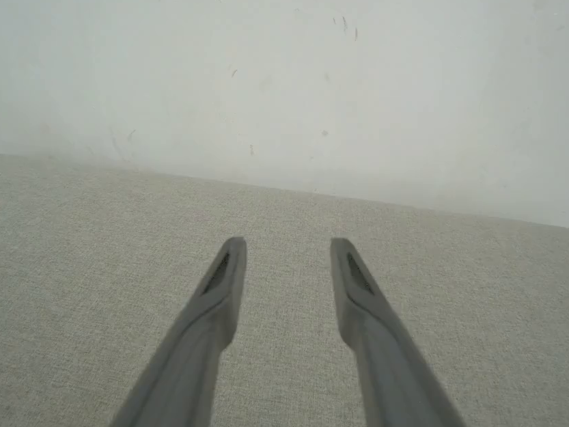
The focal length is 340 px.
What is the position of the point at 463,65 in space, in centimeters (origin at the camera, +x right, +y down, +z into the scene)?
(25.8, -21.4, 47.2)

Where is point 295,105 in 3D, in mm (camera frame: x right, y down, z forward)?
(17, -177, 548)

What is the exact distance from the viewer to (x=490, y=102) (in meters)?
0.496

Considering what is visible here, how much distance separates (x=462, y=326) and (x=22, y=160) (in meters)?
0.633

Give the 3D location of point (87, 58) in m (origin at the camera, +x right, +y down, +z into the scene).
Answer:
(-0.331, -0.261, 0.555)

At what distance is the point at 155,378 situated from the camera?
68 millimetres

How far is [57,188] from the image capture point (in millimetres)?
433

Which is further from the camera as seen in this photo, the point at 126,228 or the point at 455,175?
the point at 455,175

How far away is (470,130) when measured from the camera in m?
0.528

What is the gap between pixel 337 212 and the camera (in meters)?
0.434

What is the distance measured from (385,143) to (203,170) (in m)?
0.339

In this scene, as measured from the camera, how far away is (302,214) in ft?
1.377

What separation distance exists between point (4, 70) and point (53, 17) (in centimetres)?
16.0

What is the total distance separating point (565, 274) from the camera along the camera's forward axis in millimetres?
366

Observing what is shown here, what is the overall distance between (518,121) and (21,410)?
0.663 m

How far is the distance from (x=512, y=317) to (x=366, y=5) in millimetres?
418

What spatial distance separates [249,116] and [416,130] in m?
0.277

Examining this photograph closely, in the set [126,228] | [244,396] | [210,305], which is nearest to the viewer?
[210,305]

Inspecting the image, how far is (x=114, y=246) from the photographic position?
0.335 meters

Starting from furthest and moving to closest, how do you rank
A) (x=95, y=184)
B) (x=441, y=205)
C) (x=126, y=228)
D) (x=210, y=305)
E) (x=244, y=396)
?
1. (x=441, y=205)
2. (x=95, y=184)
3. (x=126, y=228)
4. (x=244, y=396)
5. (x=210, y=305)

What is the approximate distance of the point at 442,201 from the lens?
608mm

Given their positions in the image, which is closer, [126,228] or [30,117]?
[126,228]

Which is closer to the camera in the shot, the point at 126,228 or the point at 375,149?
the point at 126,228
